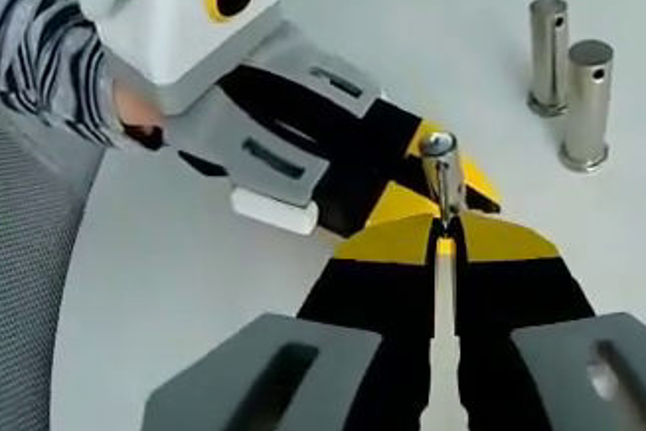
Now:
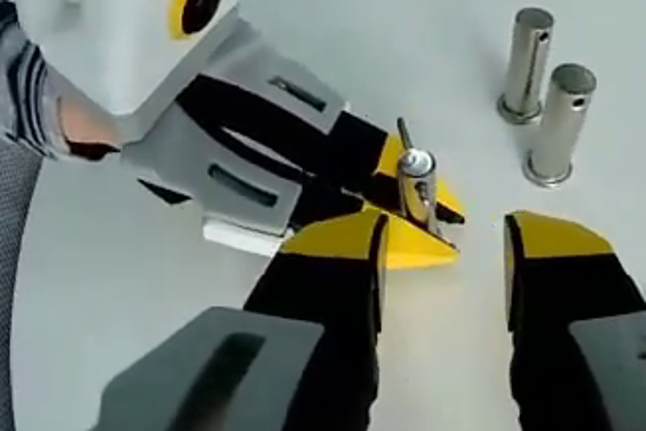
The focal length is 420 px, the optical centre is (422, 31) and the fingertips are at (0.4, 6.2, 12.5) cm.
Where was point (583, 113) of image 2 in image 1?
[607, 87]
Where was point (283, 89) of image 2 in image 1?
[321, 79]
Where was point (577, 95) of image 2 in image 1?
[596, 66]
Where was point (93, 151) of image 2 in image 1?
[149, 139]
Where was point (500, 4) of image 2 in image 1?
[520, 7]
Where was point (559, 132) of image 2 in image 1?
[587, 112]
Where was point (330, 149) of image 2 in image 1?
[364, 131]
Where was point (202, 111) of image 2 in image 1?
[243, 96]
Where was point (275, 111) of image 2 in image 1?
[313, 97]
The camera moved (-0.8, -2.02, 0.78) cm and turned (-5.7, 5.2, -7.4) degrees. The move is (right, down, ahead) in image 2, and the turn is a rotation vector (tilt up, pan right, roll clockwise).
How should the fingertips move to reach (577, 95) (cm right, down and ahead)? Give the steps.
Same point in image 1: (596, 66)
Lens distortion: small
Without the rotation = (596, 66) rotated by (5.7, -5.2, 7.4) degrees = (549, 43)
Disparity in y = 43 - 95 = -52 px
Pixels from centre = 43 - 31 = 12 px
Depth = (focal length * move down - pixels from centre * move ahead) / disparity = (420 * (-2.02) - 12 * 0.78) / (-52) = (-848.4 - 9.36) / (-52) = -857.76 / (-52) = 16.5 cm
Right of the camera: about 6.5 cm
Down from the camera: about 2.7 cm
Offset = (right, down, depth) - fingertips = (6.5, 2.7, 16.5) - (0.4, 6.2, 12.5) = (6.1, -3.5, 4.0) cm
Would closing now pinch that exact spot? no
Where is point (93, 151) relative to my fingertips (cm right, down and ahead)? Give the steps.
Same point in image 1: (149, 139)
Lens distortion: too large to triangulate
Depth: about 13.5 cm
Right of the camera: about -14.3 cm
Down from the camera: about 5.2 cm
Offset = (right, down, depth) - fingertips = (-14.3, 5.2, 13.5) - (0.4, 6.2, 12.5) = (-14.7, -1.0, 1.0) cm
Would closing now pinch that exact spot? no
